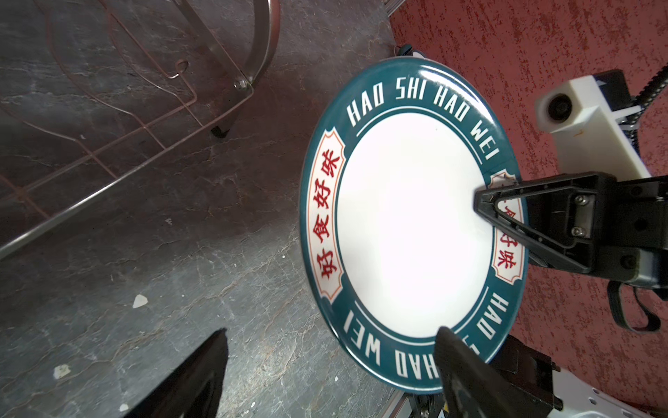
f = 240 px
- Does the teal-banded plate seen at (411, 267) lie to the left of the gripper?
a. Yes b. No
- b. No
- To put the teal-banded plate seen at (411, 267) where the dish rack seen at (66, 157) is, should it go right or left in the photo?
a. left b. right
- a. left
- Considering only the image's vertical axis, to reach the dish rack seen at (66, 157), which way does the teal-banded plate seen at (411, 267) need to move?
a. down b. up
- b. up
